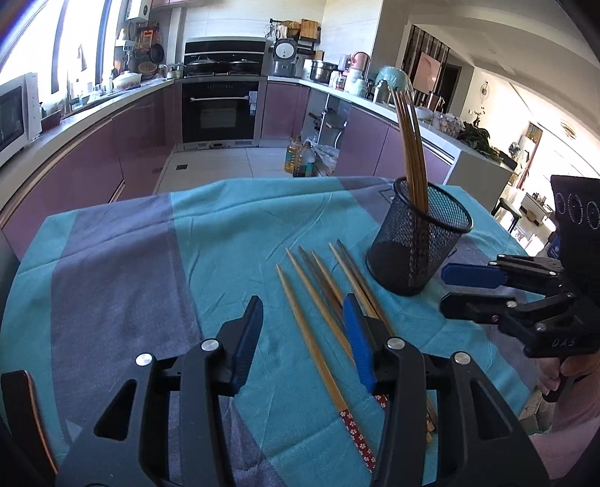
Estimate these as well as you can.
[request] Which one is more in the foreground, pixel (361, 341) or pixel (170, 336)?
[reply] pixel (361, 341)
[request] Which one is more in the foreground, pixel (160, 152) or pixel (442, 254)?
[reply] pixel (442, 254)
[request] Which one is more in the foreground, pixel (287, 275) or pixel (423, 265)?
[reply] pixel (423, 265)
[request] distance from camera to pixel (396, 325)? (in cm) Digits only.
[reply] 20.2
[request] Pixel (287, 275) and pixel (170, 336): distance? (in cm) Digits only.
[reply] 12.5
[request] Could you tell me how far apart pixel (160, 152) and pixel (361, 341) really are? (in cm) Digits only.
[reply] 206.0
